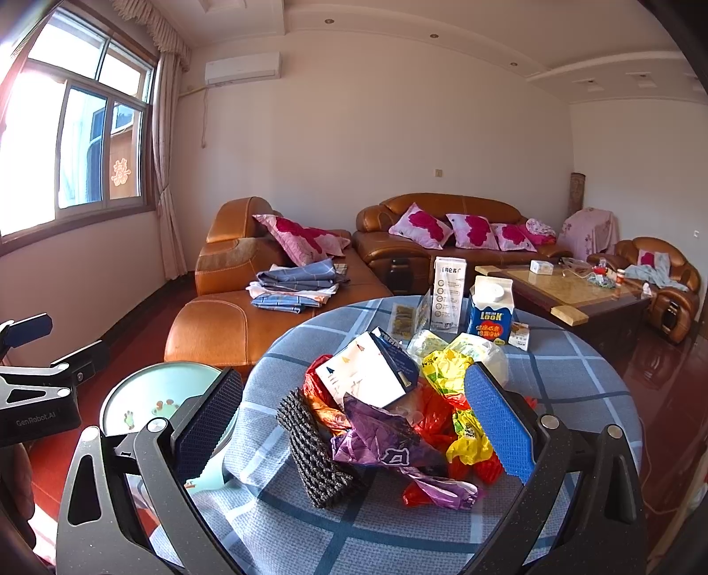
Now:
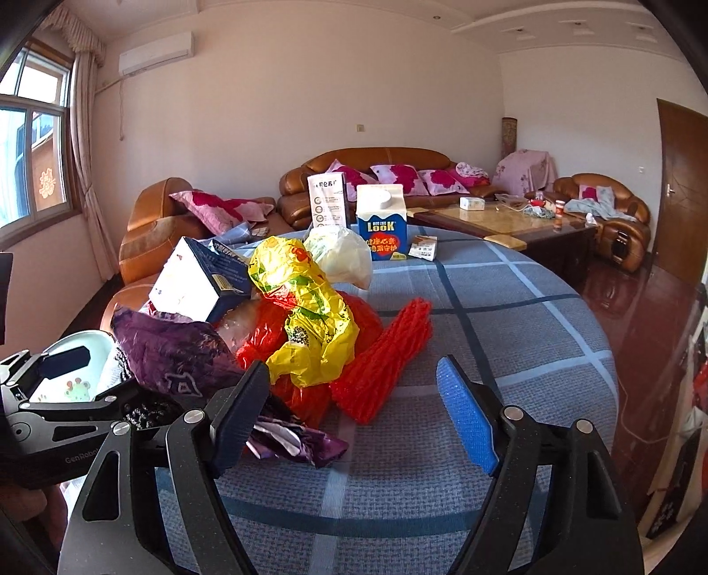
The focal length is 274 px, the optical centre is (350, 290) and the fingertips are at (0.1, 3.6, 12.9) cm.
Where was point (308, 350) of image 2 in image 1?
[476, 441]
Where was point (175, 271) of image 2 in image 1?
[354, 357]
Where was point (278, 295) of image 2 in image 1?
[455, 399]
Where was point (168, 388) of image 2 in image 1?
[383, 458]
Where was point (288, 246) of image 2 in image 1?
[465, 363]
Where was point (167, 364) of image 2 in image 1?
[391, 442]
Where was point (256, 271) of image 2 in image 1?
[432, 373]
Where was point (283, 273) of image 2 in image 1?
[461, 383]
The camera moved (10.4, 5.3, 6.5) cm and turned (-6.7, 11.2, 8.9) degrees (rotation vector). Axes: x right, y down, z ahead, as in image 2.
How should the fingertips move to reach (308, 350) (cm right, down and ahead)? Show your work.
In image 1: (476, 441)
Lens distortion: too large to triangulate
Depth ≈ 14.4 cm
Right of the camera = (x - centre x) × depth / focal length = (308 - 350) × 14.4 / 274 = -2.2 cm
Down from the camera = (y - centre y) × depth / focal length = (350 - 290) × 14.4 / 274 = 3.2 cm
Offset = (right, down, depth) - fingertips = (-2.2, 3.2, 14.4) - (0.1, 3.6, 12.9) = (-2.3, -0.4, 1.5) cm
Between the fingers? no
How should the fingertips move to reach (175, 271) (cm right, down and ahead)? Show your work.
In image 1: (354, 357)
Lens distortion: too large to triangulate
Depth ≈ 18.9 cm
Right of the camera ≈ -14.2 cm
Down from the camera ≈ -1.5 cm
Offset = (right, down, depth) - fingertips = (-14.2, -1.5, 18.9) - (0.1, 3.6, 12.9) = (-14.3, -5.1, 6.0) cm
Between the fingers? no
